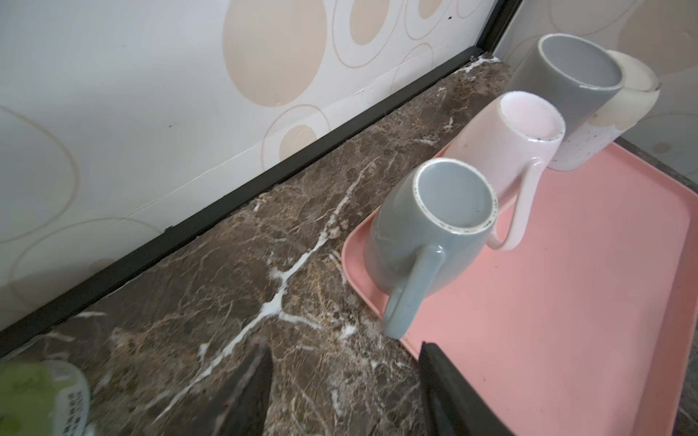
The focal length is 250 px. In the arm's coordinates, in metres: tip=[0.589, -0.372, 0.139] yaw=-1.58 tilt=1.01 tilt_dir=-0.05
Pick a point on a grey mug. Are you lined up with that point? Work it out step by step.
Grey mug: at (434, 220)
Where the gripper would land if lowered straight down: (333, 367)
Error right in the picture: about 0.051 m
Error up in the picture: about 0.065 m
Picture right, in the arm's axes = (cos(yaw), sin(yaw)) = (cos(-1.58), sin(-1.58)) = (-0.009, -1.000)
Picture up, in the arm's axes = (-sin(yaw), cos(yaw)) = (1.000, -0.009)
Move = error right * picture right + error up * picture up = 0.051 * (-0.009, -1.000) + 0.065 * (1.000, -0.009) = (0.065, -0.052) m
Target = tip + move = (0.589, -0.372) + (0.065, -0.052) = (0.654, -0.424) m
Length of the move = sqrt(0.065^2 + (-0.052)^2) = 0.083 m
Lined up (within 0.02 m)? 0.083 >= 0.02, so no
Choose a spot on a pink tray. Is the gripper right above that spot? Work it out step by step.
Pink tray: at (563, 323)
Where the gripper would land if lowered straight down: (333, 367)
Error right in the picture: about 0.208 m
Error up in the picture: about 0.032 m
Picture right, in the arm's axes = (cos(yaw), sin(yaw)) = (cos(-1.58), sin(-1.58)) = (-0.009, -1.000)
Picture up, in the arm's axes = (-sin(yaw), cos(yaw)) = (1.000, -0.009)
Move = error right * picture right + error up * picture up = 0.208 * (-0.009, -1.000) + 0.032 * (1.000, -0.009) = (0.030, -0.208) m
Target = tip + move = (0.589, -0.372) + (0.030, -0.208) = (0.619, -0.580) m
Length of the move = sqrt(0.030^2 + (-0.208)^2) = 0.210 m
Lined up (within 0.02 m)? 0.210 >= 0.02, so no
